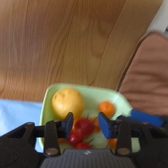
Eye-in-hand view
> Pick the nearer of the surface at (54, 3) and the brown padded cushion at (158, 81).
When the surface at (54, 3) and the brown padded cushion at (158, 81) are compared by distance to the camera, the closer is the surface at (54, 3).
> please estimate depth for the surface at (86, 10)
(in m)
The surface at (86, 10) sits 0.197 meters from the camera.
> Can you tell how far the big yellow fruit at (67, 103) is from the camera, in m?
The range from the camera to the big yellow fruit at (67, 103) is 0.200 meters.
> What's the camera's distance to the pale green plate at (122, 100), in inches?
In this image, the depth of the pale green plate at (122, 100) is roughly 10.2 inches.
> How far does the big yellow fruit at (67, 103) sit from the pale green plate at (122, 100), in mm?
A string stretched from the pale green plate at (122, 100) to the big yellow fruit at (67, 103) would measure 127 millimeters.
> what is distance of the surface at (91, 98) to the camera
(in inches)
Measured from the camera, the surface at (91, 98) is 10.5 inches away.
